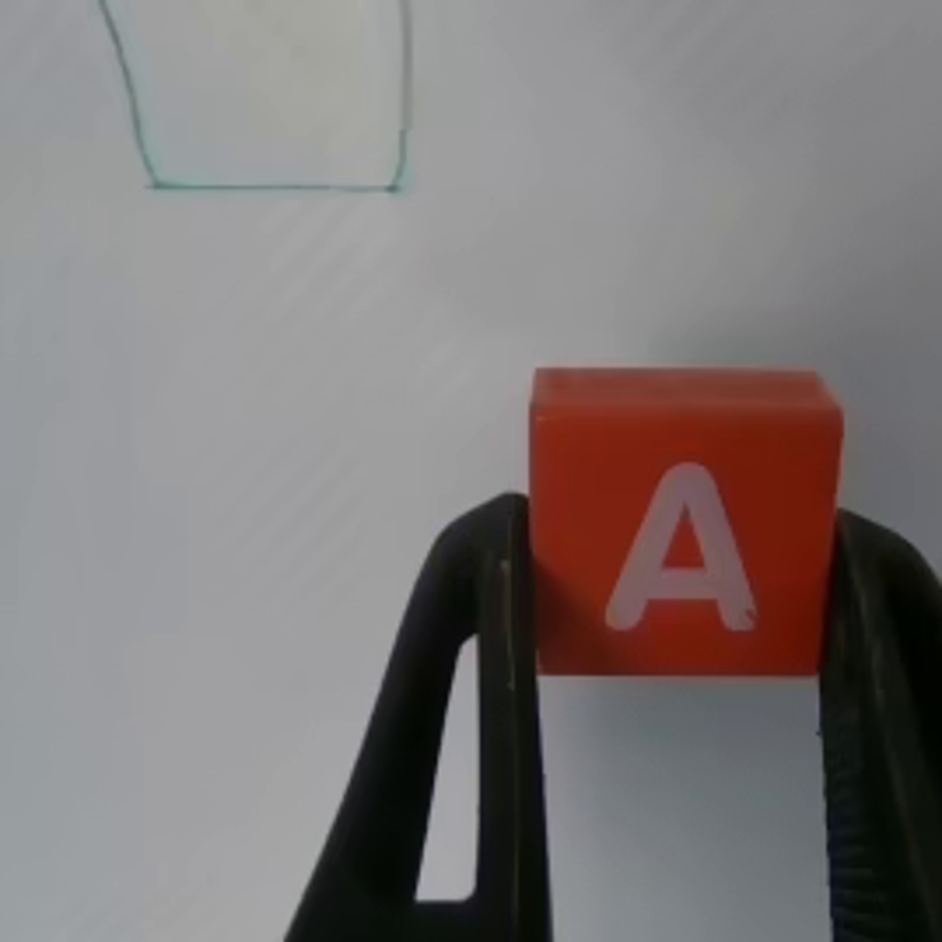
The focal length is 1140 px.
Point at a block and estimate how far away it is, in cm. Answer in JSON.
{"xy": [681, 453], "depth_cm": 10.9}
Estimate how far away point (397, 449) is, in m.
0.193
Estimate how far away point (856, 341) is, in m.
0.184
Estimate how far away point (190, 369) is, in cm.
18.9
